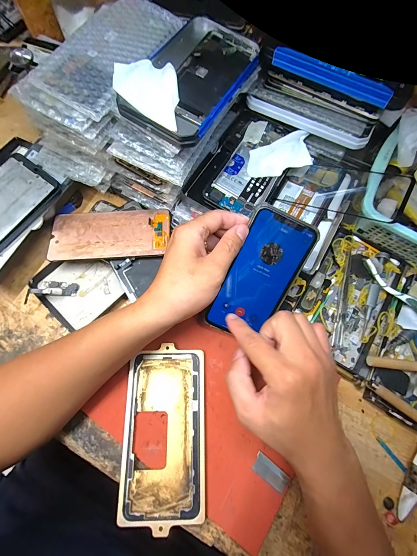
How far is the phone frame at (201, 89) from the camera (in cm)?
28.3
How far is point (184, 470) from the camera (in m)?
0.27
